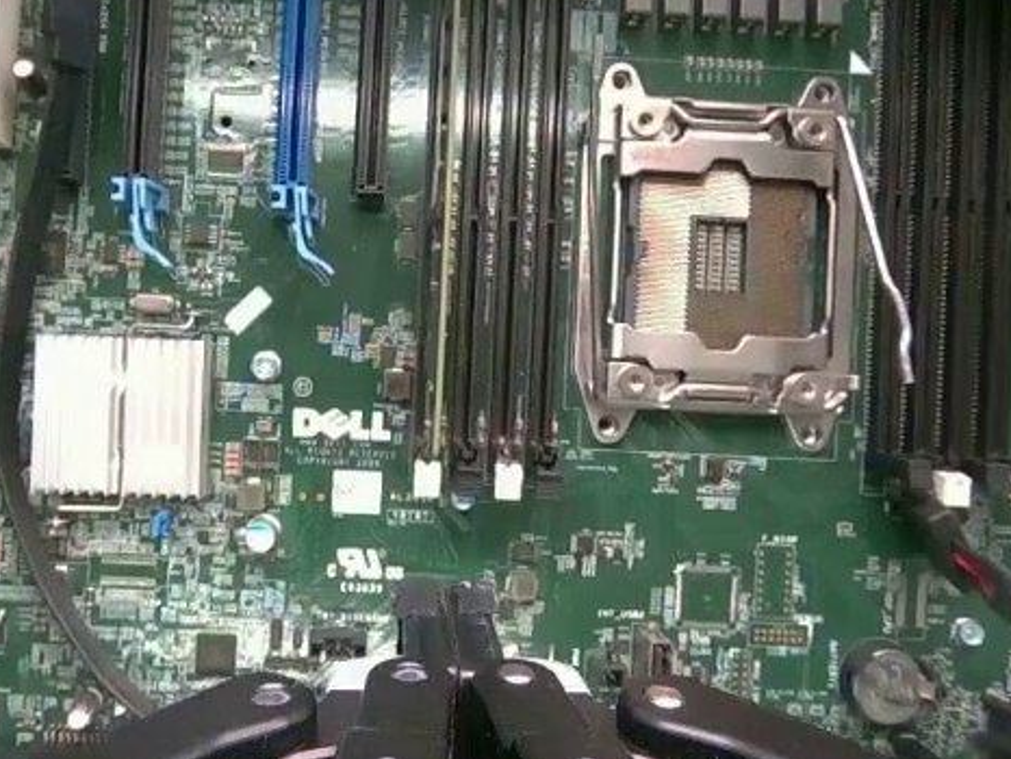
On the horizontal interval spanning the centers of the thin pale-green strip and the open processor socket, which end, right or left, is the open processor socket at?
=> right
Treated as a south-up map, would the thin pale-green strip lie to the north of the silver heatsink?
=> no
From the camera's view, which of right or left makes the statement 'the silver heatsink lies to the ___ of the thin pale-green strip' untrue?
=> right
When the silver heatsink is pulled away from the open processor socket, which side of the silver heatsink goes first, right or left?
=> left
